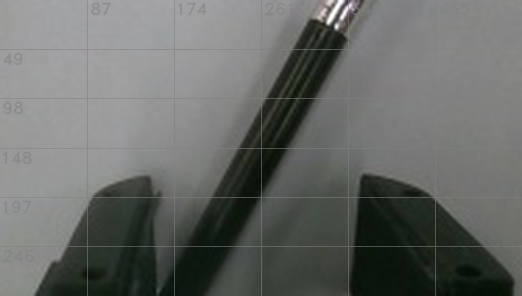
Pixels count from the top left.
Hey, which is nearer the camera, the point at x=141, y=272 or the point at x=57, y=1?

Pretty sure it's the point at x=141, y=272.

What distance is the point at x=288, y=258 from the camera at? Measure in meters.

Around 0.110 m.

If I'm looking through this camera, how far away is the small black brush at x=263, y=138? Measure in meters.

Approximately 0.108 m.

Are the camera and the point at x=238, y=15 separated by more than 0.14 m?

No

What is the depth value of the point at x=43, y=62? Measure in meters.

Maybe 0.106 m.

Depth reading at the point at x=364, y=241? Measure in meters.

Maybe 0.090 m.

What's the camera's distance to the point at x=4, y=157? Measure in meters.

The point at x=4, y=157 sits about 0.106 m away.

